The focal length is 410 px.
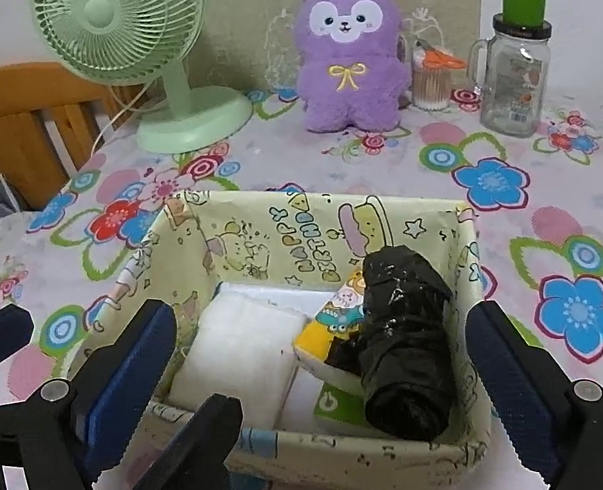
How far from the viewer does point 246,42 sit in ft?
1.868

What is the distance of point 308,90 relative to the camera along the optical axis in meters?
0.473

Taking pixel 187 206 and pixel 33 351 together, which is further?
pixel 33 351

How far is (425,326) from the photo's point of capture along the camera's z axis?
19.8 cm

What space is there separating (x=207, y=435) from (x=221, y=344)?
0.562 feet

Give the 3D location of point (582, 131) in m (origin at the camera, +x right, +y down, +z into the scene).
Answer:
(0.372, -0.140, 0.433)

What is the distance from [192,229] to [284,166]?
0.655 feet

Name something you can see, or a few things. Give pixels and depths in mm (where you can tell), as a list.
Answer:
- yellow packet [334,325]: 230 mm
- green fan [124,6]: 335 mm
- table [556,219]: 337 mm
- glass jar [513,79]
- box [463,461]: 133 mm
- purple plush toy [350,52]: 438 mm

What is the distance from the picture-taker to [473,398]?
0.150 metres

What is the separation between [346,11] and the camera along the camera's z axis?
437 millimetres

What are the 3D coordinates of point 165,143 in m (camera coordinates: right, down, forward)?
(-0.182, -0.131, 0.509)

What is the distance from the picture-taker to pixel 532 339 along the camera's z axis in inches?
10.21

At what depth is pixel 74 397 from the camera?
0.244ft

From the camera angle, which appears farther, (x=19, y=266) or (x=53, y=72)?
(x=53, y=72)

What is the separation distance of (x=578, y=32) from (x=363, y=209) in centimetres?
50.0

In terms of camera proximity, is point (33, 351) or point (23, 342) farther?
point (33, 351)

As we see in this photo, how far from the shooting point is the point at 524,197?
1.195ft

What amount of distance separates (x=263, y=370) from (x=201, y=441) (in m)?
0.160
